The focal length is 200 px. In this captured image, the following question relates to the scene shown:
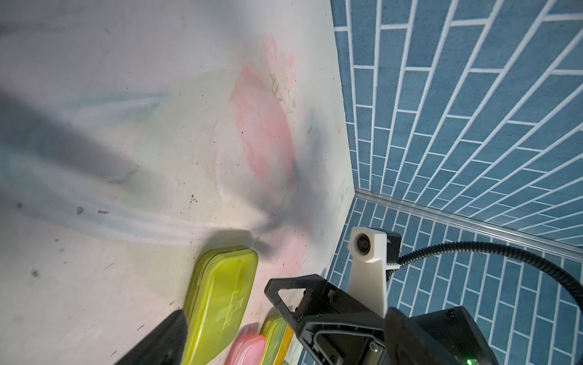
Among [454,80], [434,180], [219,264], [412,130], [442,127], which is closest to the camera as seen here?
[219,264]

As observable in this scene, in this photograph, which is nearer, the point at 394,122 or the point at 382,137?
the point at 394,122

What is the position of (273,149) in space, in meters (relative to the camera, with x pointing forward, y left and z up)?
(0.230, 0.021, 0.033)

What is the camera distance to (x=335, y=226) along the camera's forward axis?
662 millimetres

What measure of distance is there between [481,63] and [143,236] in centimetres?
43.0

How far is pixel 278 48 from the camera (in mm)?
198

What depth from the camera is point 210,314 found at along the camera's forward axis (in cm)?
17.2

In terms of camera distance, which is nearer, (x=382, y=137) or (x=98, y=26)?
(x=98, y=26)

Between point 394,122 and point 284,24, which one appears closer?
point 284,24

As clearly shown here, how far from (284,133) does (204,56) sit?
0.12m

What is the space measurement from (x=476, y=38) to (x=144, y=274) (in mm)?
422

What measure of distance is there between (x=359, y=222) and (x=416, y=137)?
0.46 meters

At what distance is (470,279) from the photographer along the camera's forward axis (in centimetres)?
68.4

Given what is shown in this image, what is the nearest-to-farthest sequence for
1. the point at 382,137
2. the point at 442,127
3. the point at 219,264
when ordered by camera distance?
the point at 219,264 → the point at 442,127 → the point at 382,137

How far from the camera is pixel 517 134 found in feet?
1.20

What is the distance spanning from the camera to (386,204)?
2.732 ft

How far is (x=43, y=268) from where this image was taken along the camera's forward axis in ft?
0.28

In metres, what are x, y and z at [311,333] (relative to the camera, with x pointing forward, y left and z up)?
(0.181, -0.018, -0.130)

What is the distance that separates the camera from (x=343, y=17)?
31.2cm

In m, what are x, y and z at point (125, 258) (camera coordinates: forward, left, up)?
(0.116, 0.099, -0.042)

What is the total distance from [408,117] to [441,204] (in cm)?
44.0

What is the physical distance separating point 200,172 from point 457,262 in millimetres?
893

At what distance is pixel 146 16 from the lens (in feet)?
0.34
